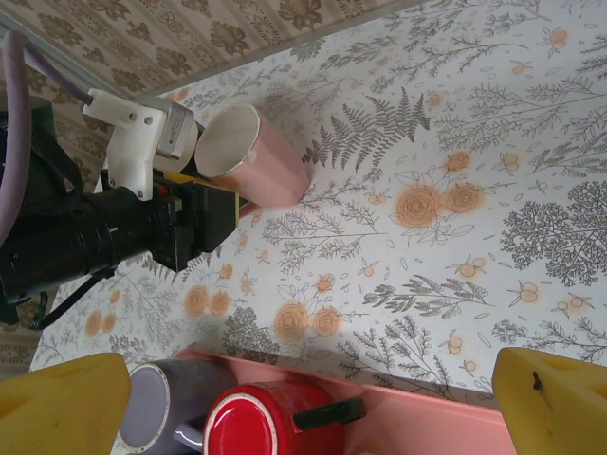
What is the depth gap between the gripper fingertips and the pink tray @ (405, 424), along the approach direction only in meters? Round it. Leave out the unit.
0.13
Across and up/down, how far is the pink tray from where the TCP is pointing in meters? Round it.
right: 0.08; down: 0.19
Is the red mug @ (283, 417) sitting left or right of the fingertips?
left
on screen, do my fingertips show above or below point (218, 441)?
above
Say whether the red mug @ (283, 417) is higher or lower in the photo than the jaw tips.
lower
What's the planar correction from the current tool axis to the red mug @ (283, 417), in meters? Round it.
left: 0.02; down: 0.16
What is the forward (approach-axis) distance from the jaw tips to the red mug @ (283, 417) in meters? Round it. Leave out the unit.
0.11
